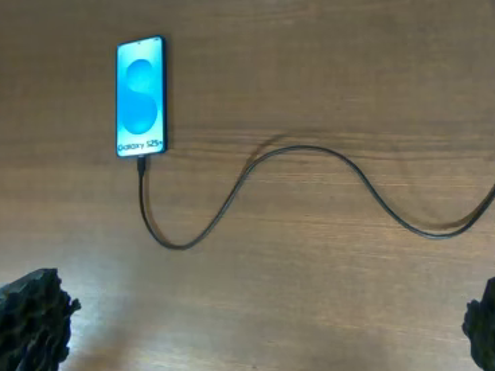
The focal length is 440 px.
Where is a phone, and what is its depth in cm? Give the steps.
Location: (141, 116)
Opposite edges: (141, 39), (141, 155)
Size in pixels = 155 − 39 = 116 px
Physical size ≈ 15.8 cm
Distance = focal length × physical size / size in pixels = 440 × 15.8 / 116 = 59.9 cm
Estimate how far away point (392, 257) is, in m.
0.458
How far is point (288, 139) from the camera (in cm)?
51.5
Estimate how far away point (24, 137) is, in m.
0.641
